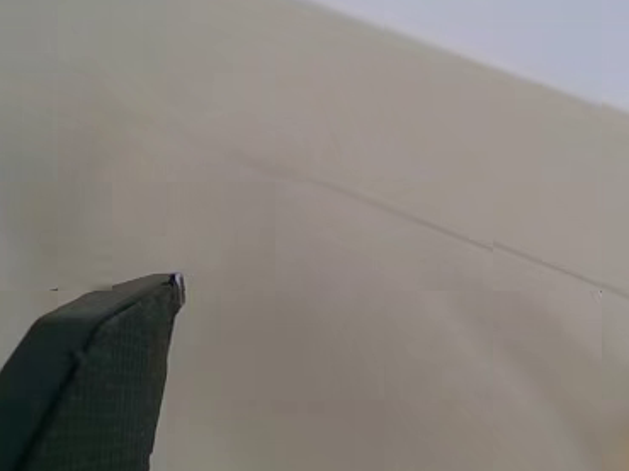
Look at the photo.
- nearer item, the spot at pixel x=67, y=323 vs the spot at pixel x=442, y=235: The spot at pixel x=67, y=323
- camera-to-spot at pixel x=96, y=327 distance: 2.9 in
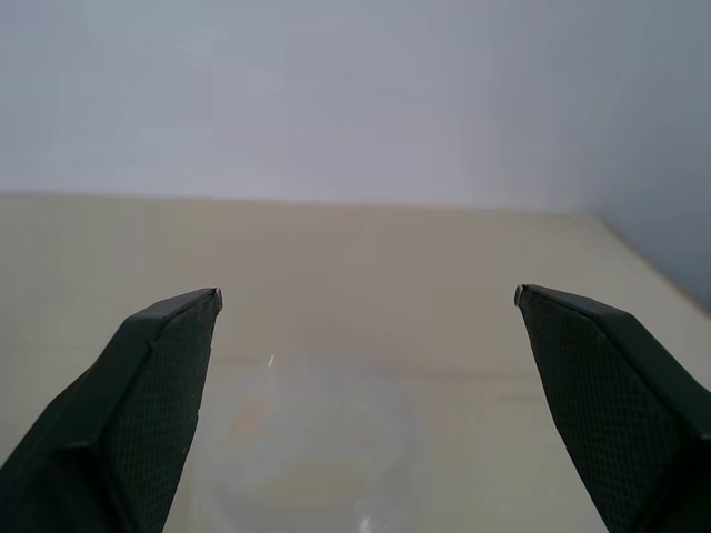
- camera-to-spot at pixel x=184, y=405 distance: 3.2 in
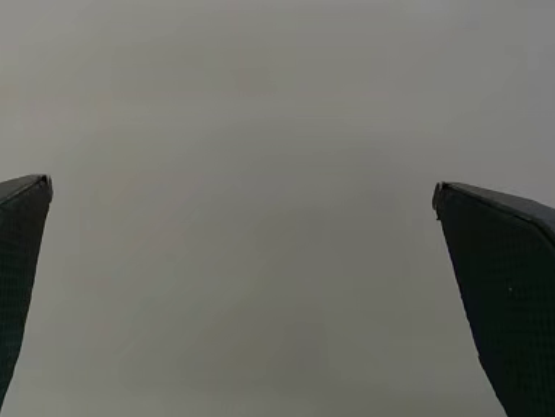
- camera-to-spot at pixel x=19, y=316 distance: 3.2 in
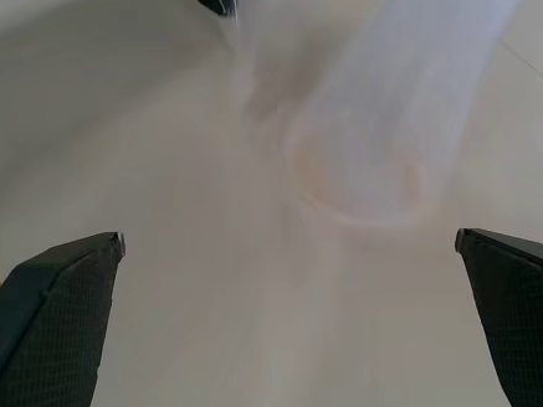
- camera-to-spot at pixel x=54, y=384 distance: 2.6 in
